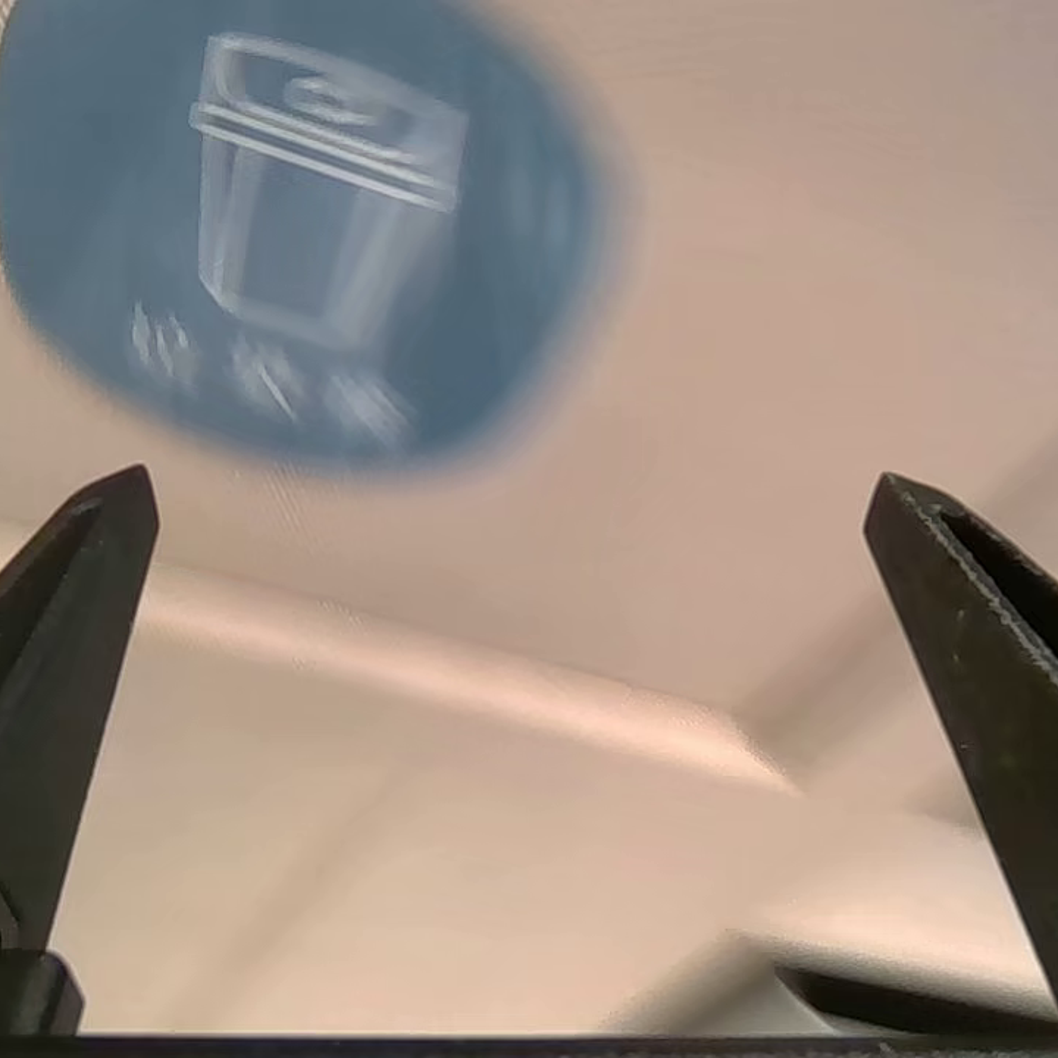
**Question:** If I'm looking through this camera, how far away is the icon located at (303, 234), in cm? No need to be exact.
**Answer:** The icon located at (303, 234) has a depth from the camera of 15 centimeters.

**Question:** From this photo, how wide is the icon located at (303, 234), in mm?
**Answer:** The real width of the icon located at (303, 234) is roughly 40 millimeters.

